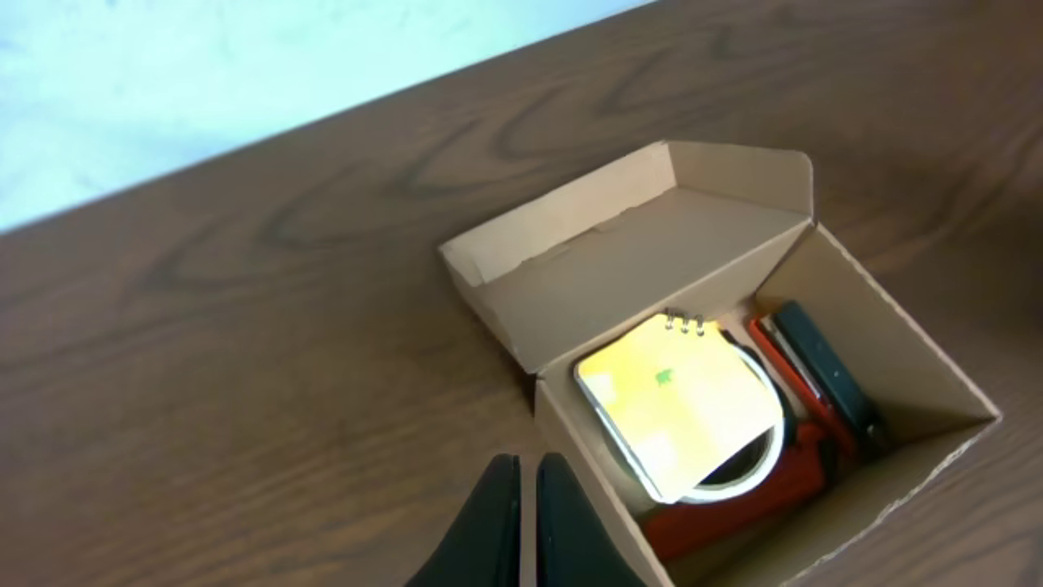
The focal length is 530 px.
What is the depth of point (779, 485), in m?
0.319
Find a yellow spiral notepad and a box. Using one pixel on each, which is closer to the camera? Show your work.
Yellow spiral notepad: at (686, 405), depth ≈ 26.8 cm
Box: at (682, 230), depth ≈ 34.7 cm
Depths: 26.8 < 34.7
Answer: yellow spiral notepad
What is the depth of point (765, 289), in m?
0.366
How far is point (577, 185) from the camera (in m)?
0.398
